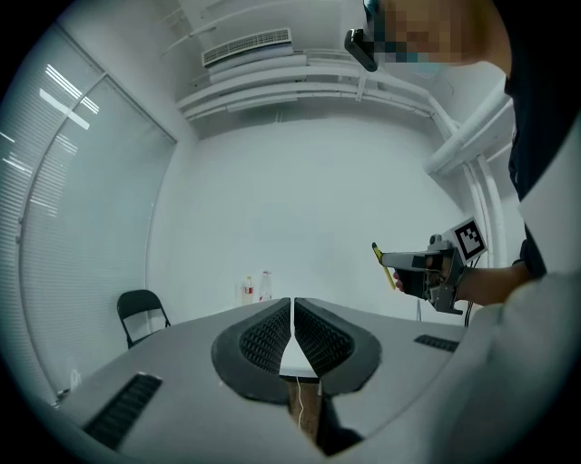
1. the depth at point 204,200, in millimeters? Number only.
1272
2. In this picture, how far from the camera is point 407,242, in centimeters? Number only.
95.3
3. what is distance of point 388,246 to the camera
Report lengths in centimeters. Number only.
96.9
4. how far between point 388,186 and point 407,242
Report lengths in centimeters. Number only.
53.4
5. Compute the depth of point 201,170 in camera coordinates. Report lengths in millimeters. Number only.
1379
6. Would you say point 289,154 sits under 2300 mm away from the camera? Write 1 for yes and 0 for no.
1
